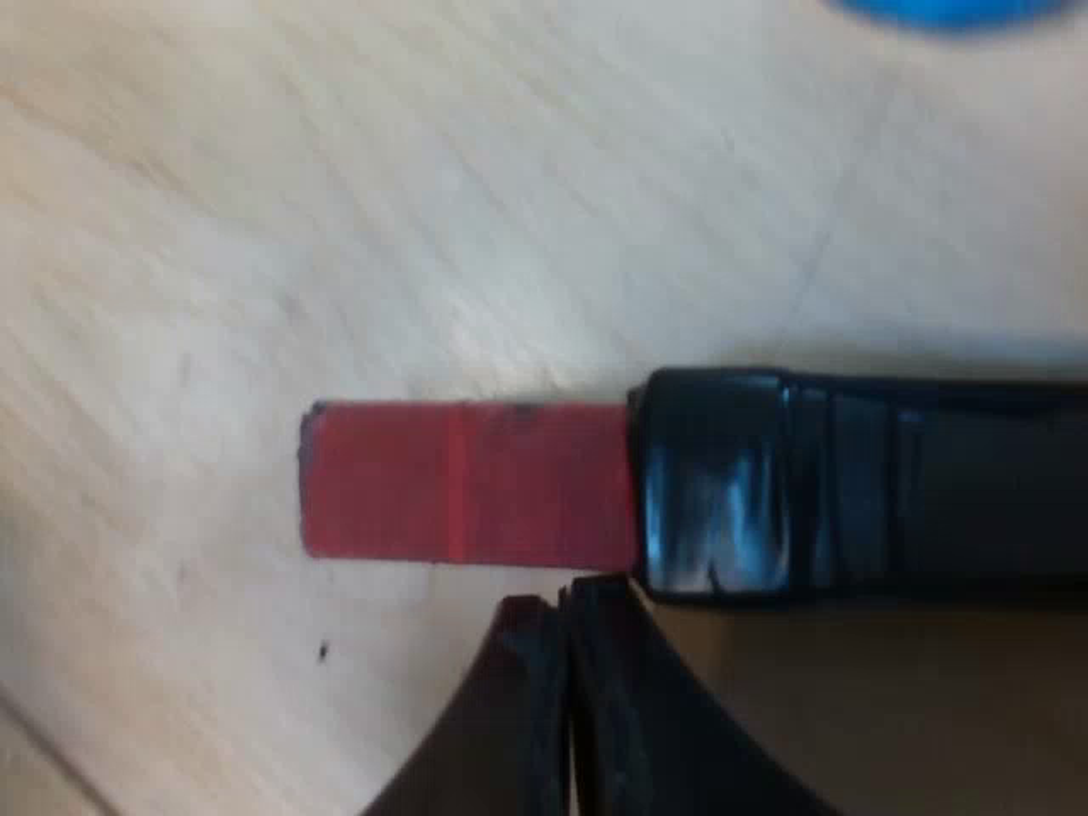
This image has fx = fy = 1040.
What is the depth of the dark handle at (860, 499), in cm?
10.9
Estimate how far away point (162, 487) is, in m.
0.184
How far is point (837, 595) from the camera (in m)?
0.109
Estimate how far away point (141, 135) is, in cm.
18.1
